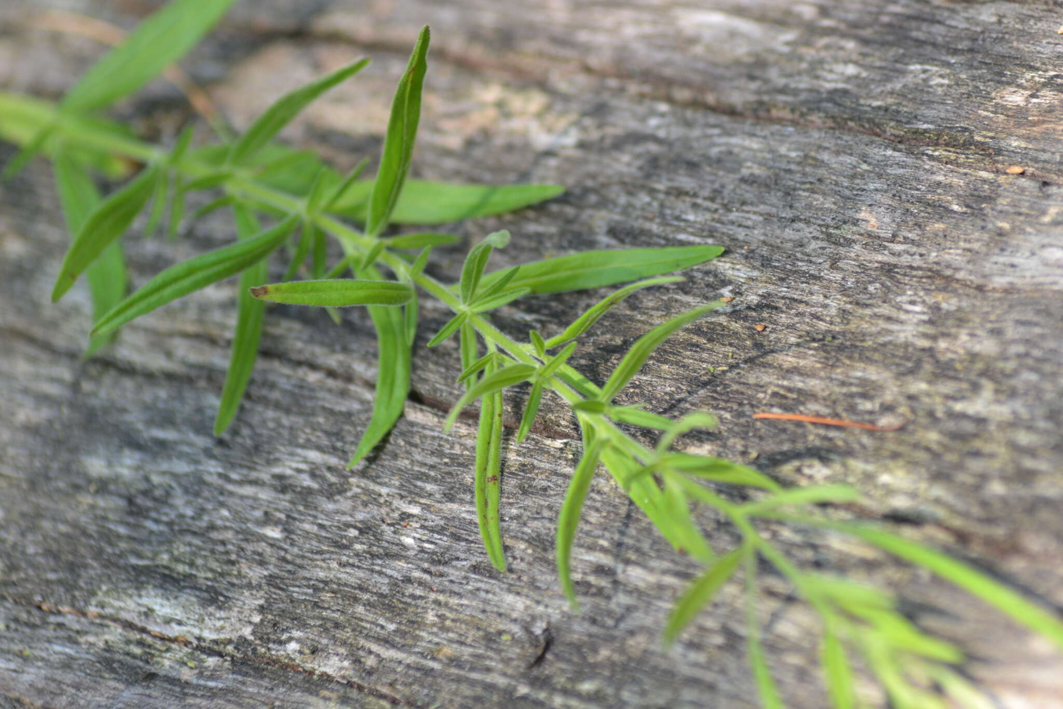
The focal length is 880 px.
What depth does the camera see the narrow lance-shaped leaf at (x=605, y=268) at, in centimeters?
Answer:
About 15.6 cm.
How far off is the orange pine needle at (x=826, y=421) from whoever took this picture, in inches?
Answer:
About 5.3 in.
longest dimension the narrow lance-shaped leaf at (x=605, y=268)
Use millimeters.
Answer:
About 43 mm.
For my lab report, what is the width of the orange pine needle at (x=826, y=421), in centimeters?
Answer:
About 0.1 cm.
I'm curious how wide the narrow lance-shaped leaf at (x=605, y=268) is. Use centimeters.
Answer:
About 0.6 cm.
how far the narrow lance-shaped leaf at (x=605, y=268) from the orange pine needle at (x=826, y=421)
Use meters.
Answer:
About 0.046 m.
